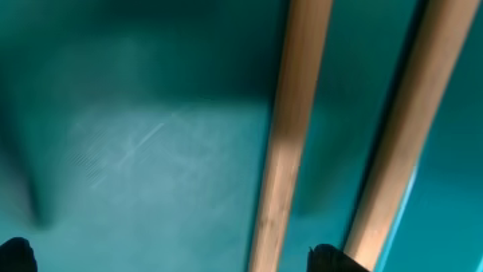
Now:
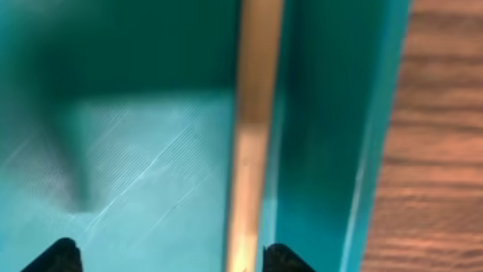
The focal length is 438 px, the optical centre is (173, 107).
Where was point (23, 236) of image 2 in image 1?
[139, 219]
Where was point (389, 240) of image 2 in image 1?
out of view
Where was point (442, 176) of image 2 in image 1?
out of view
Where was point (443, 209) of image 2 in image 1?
out of view
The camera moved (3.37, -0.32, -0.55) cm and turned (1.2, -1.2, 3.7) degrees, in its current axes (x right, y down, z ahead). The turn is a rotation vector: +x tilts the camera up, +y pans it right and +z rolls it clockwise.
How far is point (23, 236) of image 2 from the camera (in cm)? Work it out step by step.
Same point in image 1: (139, 219)
Lens distortion: small
Without the rotation = (139, 219) rotated by (-1.2, 1.2, -3.7) degrees = (156, 230)
Parallax in x = 156 - 23 = 133 px
Pixels from centre = 156 - 173 = -17 px
Depth = (focal length * move right - pixels from centre * move ahead) / parallax = (438 * 3.37 - (-17) * (-0.55)) / 133 = (1476.06 - 9.35) / 133 = 1466.71 / 133 = 11.0 cm
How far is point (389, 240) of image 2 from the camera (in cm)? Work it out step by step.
Same point in image 1: out of view, so can't triangulate
Depth by eye ~ 11.9 cm
